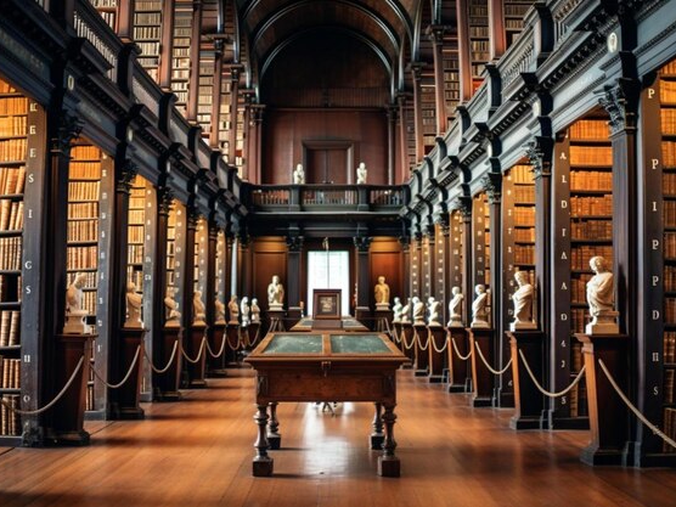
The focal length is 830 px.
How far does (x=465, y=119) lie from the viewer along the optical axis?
11149 millimetres

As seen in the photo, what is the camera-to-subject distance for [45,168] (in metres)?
6.38

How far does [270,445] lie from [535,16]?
445 cm

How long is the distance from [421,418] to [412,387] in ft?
10.9

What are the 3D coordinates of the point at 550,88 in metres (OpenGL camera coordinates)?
(1.86, 1.45, -7.29)

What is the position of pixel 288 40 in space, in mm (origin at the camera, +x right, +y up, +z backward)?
(-1319, 5696, -22094)

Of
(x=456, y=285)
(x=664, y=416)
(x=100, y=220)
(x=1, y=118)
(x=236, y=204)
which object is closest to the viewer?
(x=664, y=416)

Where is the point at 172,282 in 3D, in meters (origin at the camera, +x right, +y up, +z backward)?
(-2.25, -0.39, -11.15)

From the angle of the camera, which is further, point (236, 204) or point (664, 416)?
point (236, 204)

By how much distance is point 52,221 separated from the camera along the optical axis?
640 cm

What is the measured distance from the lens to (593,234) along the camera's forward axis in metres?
7.61

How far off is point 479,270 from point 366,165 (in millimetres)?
11936

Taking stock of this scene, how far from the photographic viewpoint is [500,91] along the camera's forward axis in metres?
9.24

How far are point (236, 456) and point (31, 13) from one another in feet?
11.1

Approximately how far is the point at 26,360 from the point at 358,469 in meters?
2.72

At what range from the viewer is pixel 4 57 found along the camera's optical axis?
5556mm

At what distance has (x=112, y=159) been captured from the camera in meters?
8.12

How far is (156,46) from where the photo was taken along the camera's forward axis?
11.7 m

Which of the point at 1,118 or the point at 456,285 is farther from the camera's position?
the point at 456,285

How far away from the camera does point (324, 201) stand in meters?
19.5

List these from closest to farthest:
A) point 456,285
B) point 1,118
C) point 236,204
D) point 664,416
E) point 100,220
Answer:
point 664,416 → point 1,118 → point 100,220 → point 456,285 → point 236,204

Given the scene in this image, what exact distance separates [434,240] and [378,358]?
986 centimetres

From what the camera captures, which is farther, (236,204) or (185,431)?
(236,204)
